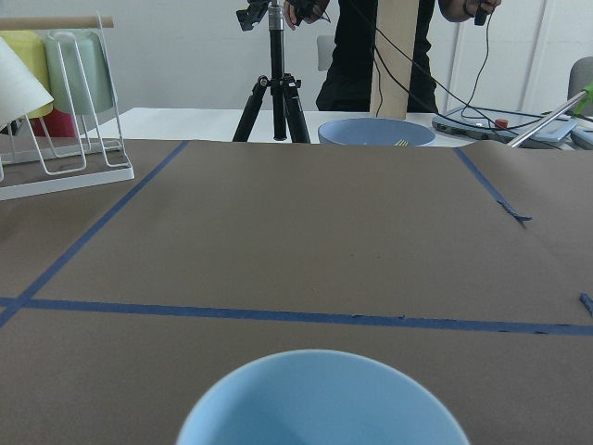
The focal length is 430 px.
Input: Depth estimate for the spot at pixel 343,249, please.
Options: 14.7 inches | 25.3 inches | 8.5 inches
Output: 14.7 inches
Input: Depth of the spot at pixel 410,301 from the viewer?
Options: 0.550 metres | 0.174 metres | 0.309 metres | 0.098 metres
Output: 0.309 metres
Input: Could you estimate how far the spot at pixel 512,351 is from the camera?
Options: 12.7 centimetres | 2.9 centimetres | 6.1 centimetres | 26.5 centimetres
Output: 26.5 centimetres
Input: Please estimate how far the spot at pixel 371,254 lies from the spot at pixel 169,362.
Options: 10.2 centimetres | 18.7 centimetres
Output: 18.7 centimetres
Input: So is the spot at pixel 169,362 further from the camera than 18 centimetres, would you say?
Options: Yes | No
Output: Yes
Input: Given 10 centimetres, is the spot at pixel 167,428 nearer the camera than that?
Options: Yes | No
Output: No
